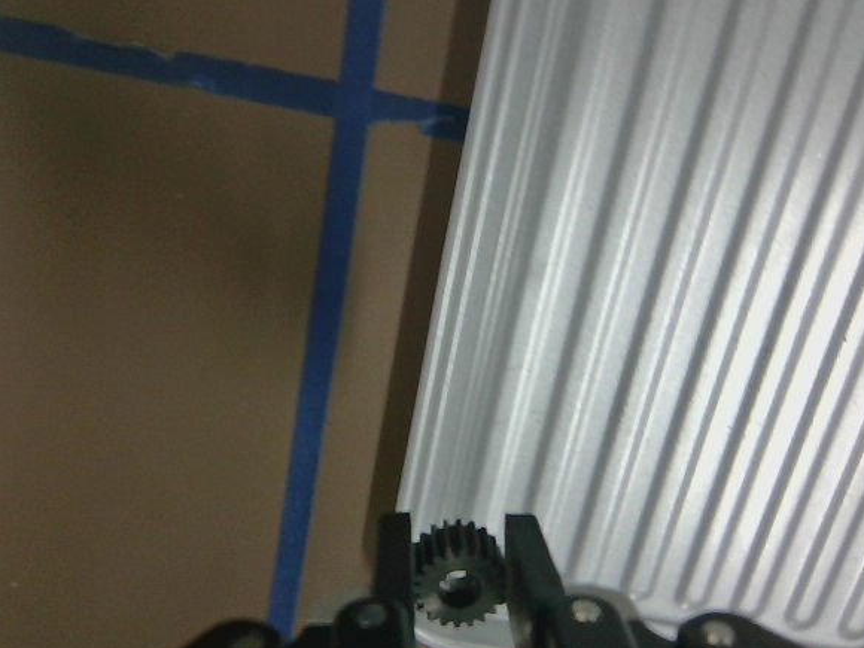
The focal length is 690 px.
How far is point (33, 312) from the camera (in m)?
0.241
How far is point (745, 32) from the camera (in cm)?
20.5
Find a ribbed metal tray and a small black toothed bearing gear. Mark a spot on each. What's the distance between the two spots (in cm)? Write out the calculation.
Ribbed metal tray: at (653, 359), depth ≈ 23.6 cm
Small black toothed bearing gear: at (461, 572), depth ≈ 14.5 cm
Difference across the image ≈ 8.2 cm
Depth difference = 23.6 - 14.5 = 9.1 cm
Straight-line distance = √(difference across the image² + depth difference²) = √(8.2² + 9.1²) = 12.2 cm
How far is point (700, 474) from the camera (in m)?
0.247
